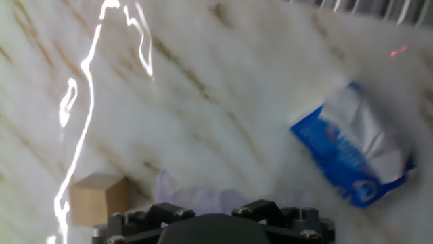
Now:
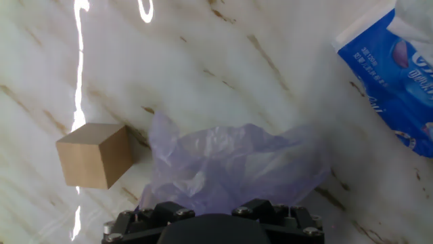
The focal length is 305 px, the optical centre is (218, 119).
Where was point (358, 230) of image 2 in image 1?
out of view
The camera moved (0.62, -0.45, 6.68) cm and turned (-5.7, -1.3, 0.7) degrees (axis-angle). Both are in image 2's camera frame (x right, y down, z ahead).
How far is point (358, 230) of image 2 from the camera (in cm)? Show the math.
Same point in image 1: out of view, so can't triangulate
Depth by eye: about 37.5 cm
